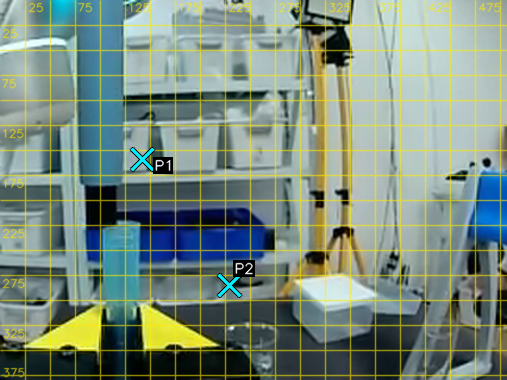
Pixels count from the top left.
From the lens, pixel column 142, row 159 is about 5.8 feet away.
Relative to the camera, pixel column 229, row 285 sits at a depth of 7.6 feet.
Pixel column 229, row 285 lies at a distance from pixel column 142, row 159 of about 3.2 feet.
